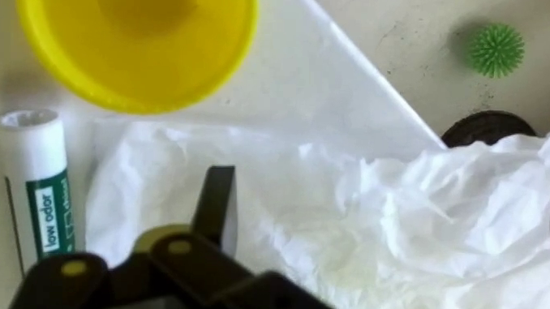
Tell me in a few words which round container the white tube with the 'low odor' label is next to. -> The yellow bowl
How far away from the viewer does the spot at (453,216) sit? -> About 225 millimeters.
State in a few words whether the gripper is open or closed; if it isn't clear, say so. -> Not clear from this view
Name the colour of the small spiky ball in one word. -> Green
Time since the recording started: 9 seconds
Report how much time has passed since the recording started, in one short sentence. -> 9 seconds have passed since the recording started.
